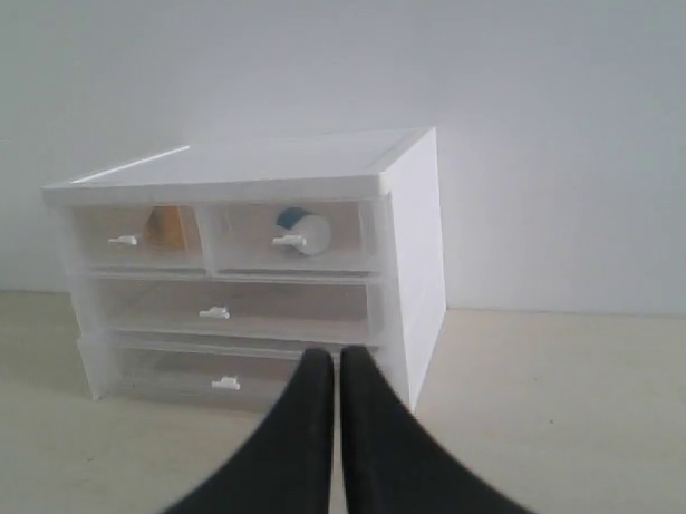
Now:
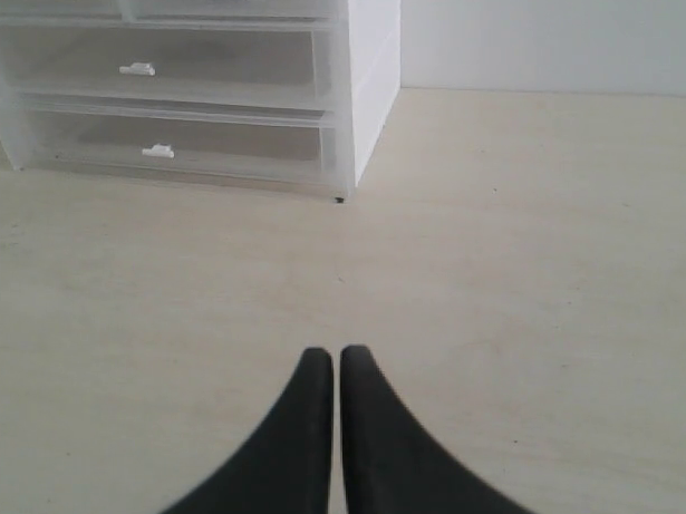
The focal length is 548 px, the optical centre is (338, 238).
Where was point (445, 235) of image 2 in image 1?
[504, 476]
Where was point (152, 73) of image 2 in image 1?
[227, 316]
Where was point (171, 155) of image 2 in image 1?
[237, 387]
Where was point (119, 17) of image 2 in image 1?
[204, 271]
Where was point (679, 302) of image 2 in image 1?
out of view
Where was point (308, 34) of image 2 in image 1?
[363, 286]
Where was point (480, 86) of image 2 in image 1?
[523, 307]
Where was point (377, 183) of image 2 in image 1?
[431, 413]
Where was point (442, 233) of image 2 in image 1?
[501, 473]
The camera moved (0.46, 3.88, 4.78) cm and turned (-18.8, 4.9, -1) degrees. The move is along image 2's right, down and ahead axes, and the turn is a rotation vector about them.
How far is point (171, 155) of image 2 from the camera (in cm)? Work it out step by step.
Match in image 1: (237, 387)
Lens distortion: small
Corrected for the turn = (237, 387) rotated by (18.8, -4.9, 1) degrees = (190, 202)
Parallax in y = 202 - 155 = 47 px
Pixels from centre = 202 - 238 = -36 px
Depth = (focal length × move down - pixels from centre × move ahead) / parallax = (548 × 3.88 - (-36) × 4.78) / 47 = (2126.24 - (-172.08)) / 47 = 2298.32 / 47 = 48.9 cm
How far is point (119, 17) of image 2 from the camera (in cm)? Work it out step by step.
Match in image 1: (204, 271)
Lens distortion: small
Corrected for the turn = (204, 271) rotated by (18.8, -4.9, 1) degrees = (148, 83)
Parallax in y = 83 - 17 = 66 px
Pixels from centre = 83 - 238 = -155 px
Depth = (focal length × move down - pixels from centre × move ahead) / parallax = (548 × 3.88 - (-155) × 4.78) / 66 = (2126.24 - (-740.9)) / 66 = 2867.14 / 66 = 43.4 cm
